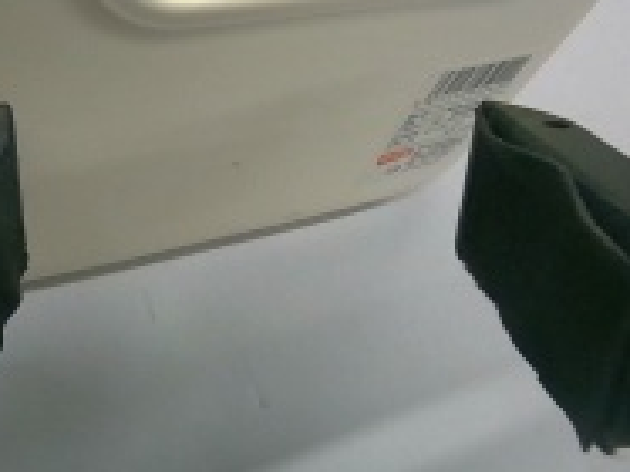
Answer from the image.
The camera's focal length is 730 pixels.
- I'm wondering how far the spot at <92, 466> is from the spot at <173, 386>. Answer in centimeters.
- They're about 2.4 cm apart.
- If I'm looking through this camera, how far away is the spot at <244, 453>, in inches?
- The camera is 6.1 in from the spot at <244, 453>.
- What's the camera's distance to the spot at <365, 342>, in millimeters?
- Somewhere near 182 mm.
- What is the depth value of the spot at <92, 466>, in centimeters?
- About 14.1 cm.
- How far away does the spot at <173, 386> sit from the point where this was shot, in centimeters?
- That's 15.7 cm.
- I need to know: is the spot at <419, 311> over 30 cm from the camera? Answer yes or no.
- No.
